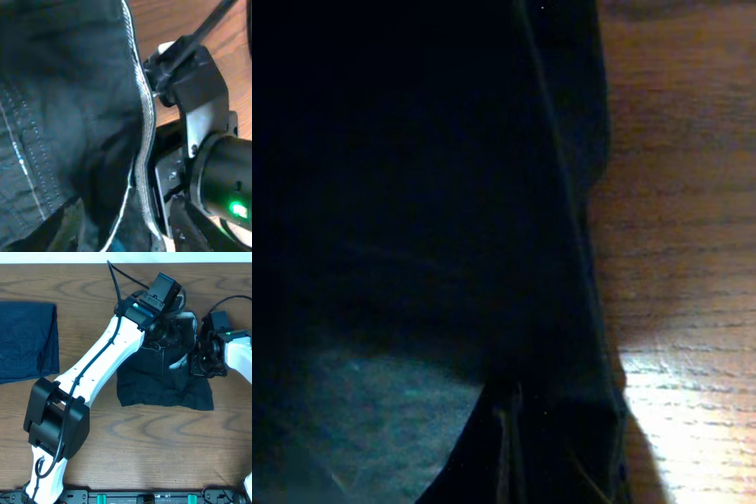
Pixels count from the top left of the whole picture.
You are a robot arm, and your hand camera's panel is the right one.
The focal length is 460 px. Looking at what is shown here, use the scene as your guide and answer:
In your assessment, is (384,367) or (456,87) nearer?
(456,87)

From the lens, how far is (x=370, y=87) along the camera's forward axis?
0.08 metres

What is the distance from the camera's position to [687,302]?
8.4 centimetres

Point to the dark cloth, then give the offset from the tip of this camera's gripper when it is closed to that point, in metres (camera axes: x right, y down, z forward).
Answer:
(343, 210), offset (-0.031, -0.042, -0.007)

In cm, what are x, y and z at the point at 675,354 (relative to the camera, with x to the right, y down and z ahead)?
(3.4, 2.0, 8.9)

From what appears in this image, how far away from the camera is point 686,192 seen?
77mm

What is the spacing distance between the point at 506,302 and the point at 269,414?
0.07 meters

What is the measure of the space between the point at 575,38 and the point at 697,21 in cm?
1.8

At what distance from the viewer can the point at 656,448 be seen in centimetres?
9.7

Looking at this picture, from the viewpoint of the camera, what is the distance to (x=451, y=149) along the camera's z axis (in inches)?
3.16

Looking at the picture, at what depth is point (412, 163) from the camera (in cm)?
8.3

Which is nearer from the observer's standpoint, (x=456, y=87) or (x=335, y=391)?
(x=456, y=87)

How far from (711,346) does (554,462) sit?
0.04 metres

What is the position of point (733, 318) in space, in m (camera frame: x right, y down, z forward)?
(0.043, 0.012, 0.084)

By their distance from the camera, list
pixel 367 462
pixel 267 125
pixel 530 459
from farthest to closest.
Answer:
pixel 367 462, pixel 267 125, pixel 530 459

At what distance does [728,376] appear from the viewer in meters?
0.09

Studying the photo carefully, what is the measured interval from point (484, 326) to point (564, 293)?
0.02 metres

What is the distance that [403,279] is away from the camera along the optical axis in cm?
9.0
